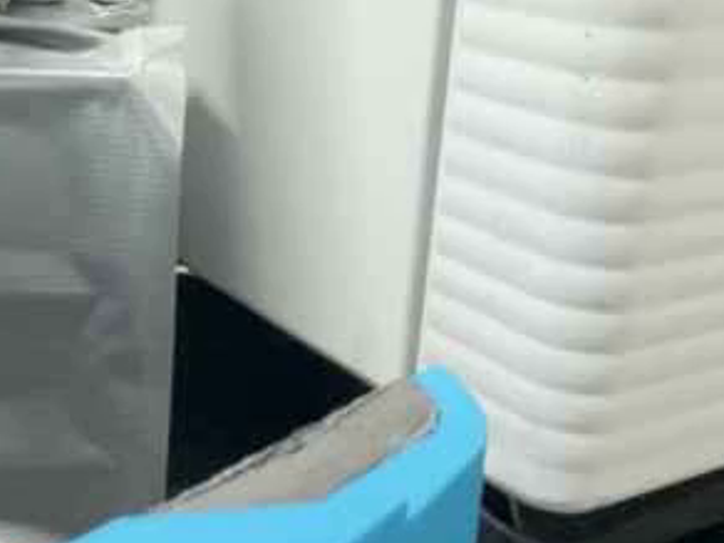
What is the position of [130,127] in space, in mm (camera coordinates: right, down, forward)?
(-39, -24, 180)

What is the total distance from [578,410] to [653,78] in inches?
2.22

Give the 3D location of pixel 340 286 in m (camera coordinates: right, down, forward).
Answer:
(-0.004, 0.003, 0.225)

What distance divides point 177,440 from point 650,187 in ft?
0.510

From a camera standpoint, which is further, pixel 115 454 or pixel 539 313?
pixel 115 454

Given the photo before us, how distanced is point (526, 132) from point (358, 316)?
0.201 feet

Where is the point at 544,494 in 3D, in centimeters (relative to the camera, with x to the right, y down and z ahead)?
(3.2, 3.9, 19.1)

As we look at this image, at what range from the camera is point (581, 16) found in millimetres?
166

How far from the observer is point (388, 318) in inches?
8.42

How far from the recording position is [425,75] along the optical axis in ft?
0.634

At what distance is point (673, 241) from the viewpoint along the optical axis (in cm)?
17.8

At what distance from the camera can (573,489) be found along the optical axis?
0.624 ft

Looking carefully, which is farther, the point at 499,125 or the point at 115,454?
the point at 115,454

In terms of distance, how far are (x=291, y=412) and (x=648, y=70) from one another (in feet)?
0.529

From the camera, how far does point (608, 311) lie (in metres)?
0.179

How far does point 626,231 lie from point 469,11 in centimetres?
4.5

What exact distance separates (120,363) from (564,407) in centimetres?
8.0

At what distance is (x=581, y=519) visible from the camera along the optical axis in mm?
205

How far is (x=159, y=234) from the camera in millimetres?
189

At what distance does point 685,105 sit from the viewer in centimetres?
16.9
